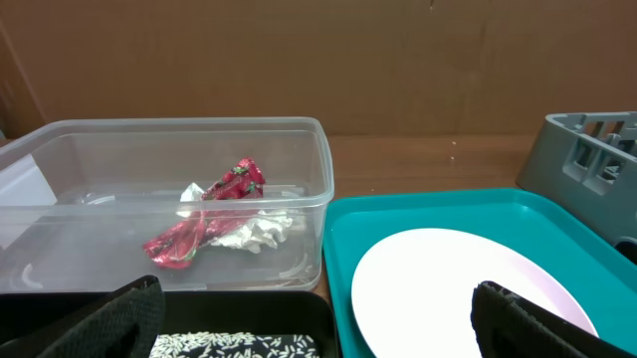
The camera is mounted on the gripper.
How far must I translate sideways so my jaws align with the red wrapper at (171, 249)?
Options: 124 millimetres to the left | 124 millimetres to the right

124 millimetres to the left

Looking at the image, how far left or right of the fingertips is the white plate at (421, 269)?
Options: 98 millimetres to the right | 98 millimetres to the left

98 millimetres to the right

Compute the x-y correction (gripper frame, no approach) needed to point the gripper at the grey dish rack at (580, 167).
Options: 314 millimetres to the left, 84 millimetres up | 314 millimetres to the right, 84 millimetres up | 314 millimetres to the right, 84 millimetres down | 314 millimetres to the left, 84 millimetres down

314 millimetres to the right, 84 millimetres down

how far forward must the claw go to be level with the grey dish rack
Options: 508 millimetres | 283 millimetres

283 millimetres

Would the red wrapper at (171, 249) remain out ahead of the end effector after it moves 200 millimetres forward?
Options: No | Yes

No

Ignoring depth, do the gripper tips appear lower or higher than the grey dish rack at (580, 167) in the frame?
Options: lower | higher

lower

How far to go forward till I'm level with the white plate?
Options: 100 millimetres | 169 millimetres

169 millimetres

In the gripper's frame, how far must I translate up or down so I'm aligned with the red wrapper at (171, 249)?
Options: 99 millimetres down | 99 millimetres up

99 millimetres down

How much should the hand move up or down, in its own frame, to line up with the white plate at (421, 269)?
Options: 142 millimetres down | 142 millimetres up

142 millimetres down

